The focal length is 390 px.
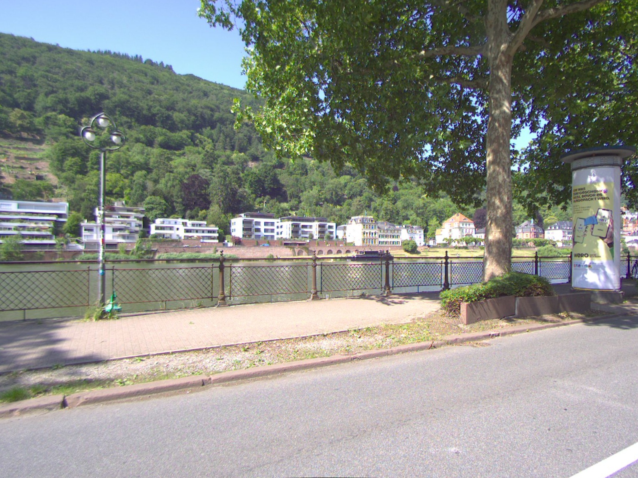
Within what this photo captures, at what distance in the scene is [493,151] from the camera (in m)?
9.32

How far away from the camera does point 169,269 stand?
351 inches

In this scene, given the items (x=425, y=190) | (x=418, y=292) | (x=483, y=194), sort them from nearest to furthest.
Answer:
(x=483, y=194) < (x=418, y=292) < (x=425, y=190)

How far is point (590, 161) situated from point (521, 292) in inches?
215

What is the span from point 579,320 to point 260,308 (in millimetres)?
7045

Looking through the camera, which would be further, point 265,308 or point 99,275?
point 265,308

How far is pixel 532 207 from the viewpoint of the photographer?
2329cm

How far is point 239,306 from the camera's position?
895 cm

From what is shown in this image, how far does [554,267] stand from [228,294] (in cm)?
1390

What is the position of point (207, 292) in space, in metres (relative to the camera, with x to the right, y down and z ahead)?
(-2.63, 1.23, 9.39)

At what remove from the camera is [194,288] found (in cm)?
911

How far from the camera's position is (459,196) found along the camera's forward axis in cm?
1725

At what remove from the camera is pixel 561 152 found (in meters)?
11.6

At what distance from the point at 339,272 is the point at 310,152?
3513 mm

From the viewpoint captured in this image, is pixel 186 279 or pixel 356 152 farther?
pixel 356 152

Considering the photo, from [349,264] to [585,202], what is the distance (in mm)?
7134

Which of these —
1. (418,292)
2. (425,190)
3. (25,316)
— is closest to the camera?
(25,316)

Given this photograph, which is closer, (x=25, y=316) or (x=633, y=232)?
(x=25, y=316)

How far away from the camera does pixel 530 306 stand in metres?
8.56

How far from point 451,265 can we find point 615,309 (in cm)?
482

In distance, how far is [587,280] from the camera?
36.6ft

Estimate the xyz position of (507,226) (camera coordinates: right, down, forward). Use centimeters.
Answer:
(461, -29, 942)

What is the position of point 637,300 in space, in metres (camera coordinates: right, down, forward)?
(9.04, 1.67, 10.81)
